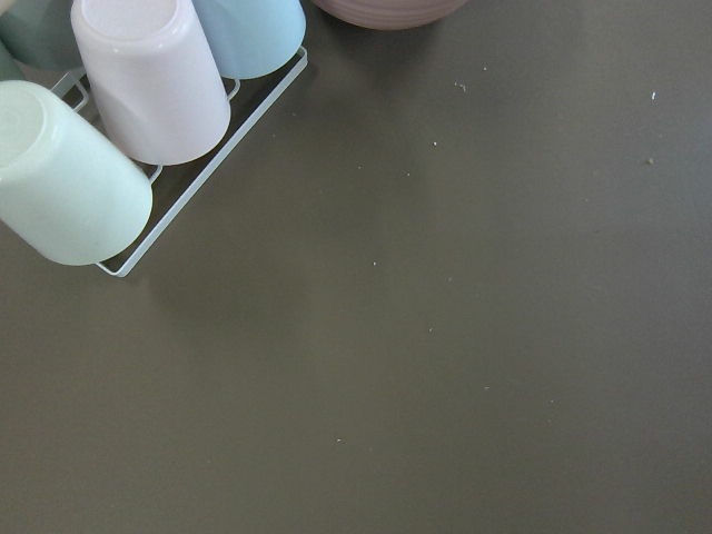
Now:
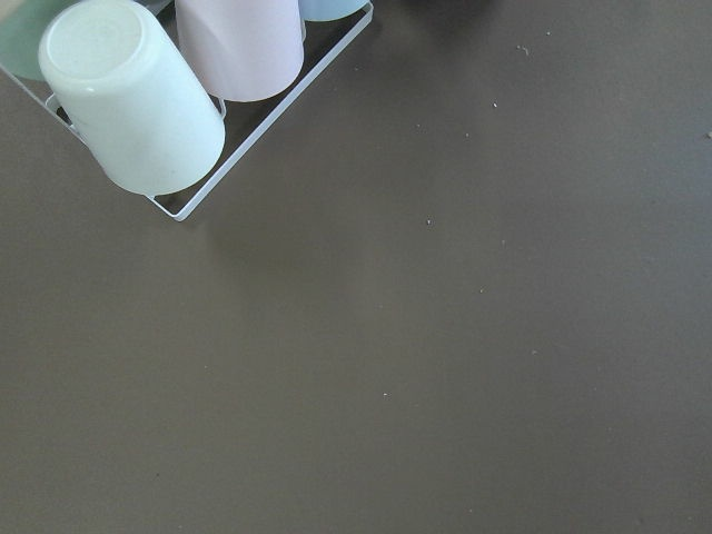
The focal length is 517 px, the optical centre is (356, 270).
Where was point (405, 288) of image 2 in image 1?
[353, 333]
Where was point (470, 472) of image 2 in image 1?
[426, 515]
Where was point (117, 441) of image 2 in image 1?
[66, 508]
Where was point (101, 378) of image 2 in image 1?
[47, 444]
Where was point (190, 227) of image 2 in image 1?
[132, 283]
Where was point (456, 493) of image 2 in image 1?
out of view
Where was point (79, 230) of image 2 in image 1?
[19, 294]
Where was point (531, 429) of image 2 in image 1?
[486, 468]
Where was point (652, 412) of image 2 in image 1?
[606, 442]
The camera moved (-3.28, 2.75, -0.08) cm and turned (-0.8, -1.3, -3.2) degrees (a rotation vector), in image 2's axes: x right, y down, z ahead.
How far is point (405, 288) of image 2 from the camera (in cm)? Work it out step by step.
Match in image 1: (353, 333)
Lens distortion: small
With the camera's turn undone = (353, 333) rotated by (0.8, 1.3, 3.2) degrees = (361, 326)
Shift in x = 361 - 405 = -44 px
Pixels from centre = 361 - 356 = 5 px
Depth = (focal length × move right - pixels from centre × move ahead) / shift = (517 × (-3.28) - 5 × (-0.08)) / (-44) = (-1695.76 - (-0.4)) / (-44) = -1695.36 / (-44) = 38.5 cm
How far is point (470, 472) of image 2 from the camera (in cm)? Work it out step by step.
Match in image 1: (426, 515)
Lens distortion: small
With the camera's turn undone = (426, 515) rotated by (0.8, 1.3, 3.2) degrees = (424, 511)
Shift in x = 424 - 470 = -46 px
Pixels from centre = 424 - 356 = 68 px
Depth = (focal length × move right - pixels from centre × move ahead) / shift = (517 × (-3.28) - 68 × (-0.08)) / (-46) = (-1695.76 - (-5.44)) / (-46) = -1690.32 / (-46) = 36.7 cm
